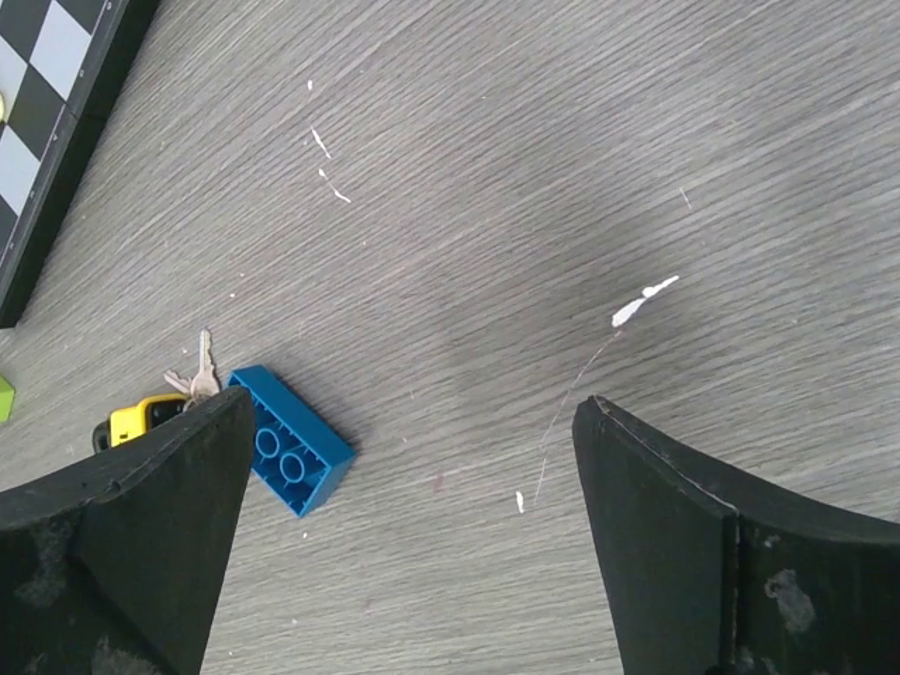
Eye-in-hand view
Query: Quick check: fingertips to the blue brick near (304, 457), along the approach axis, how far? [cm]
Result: 4.2 cm
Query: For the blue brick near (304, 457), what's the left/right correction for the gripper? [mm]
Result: 48 mm to the left
